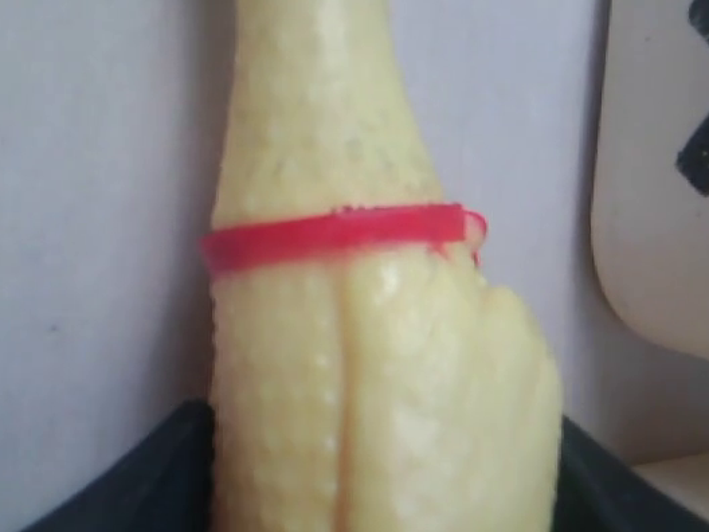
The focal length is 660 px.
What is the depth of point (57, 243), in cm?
11.9
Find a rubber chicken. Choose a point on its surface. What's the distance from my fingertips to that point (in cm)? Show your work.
Where the fingertips would meet: pixel (360, 445), depth ≈ 12.0 cm
Rubber chicken: pixel (387, 398), depth ≈ 8.7 cm
Forward = object depth - fingertip depth = 8.7 - 12.0 = -3.3 cm
Right of the fingertips ≈ 0.4 cm
Down from the fingertips ≈ -1.5 cm
Straight-line distance = √(forward² + right² + down²) = √((-3.3)² + 0.4² + (-1.5)²) = 3.6 cm
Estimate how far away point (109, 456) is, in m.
0.13
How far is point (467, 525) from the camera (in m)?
0.09
